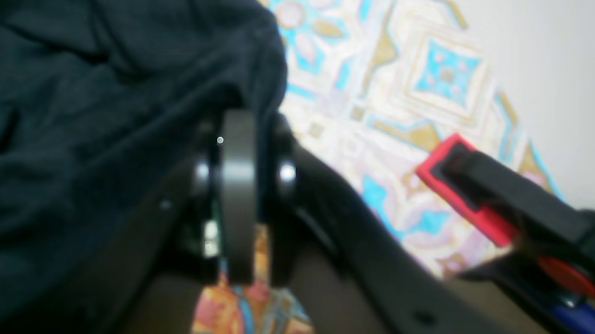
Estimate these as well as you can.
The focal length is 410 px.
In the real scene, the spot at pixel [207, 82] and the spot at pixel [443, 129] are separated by 12.0 cm, point to point.
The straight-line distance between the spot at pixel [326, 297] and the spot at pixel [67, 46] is 18.7 cm.
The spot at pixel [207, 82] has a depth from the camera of 18.2 cm.
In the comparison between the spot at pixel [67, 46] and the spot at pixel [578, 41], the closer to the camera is the spot at pixel [67, 46].
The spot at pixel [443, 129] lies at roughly 21.6 cm from the camera.
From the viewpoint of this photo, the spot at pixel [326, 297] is 8.0 cm away.
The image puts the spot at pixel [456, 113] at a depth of 22.0 cm.
